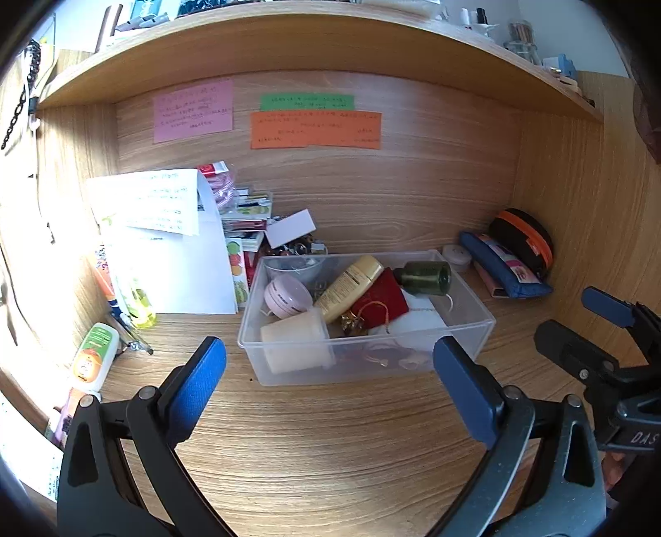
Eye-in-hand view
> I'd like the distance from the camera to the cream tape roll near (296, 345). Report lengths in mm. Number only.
207
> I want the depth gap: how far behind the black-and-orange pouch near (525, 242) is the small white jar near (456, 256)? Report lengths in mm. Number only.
101
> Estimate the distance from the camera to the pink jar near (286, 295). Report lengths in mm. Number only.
295
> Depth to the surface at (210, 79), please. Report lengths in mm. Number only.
278
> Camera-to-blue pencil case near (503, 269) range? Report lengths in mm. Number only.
352
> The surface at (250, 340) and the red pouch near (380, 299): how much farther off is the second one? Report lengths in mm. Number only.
77
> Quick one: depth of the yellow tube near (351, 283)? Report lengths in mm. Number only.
312
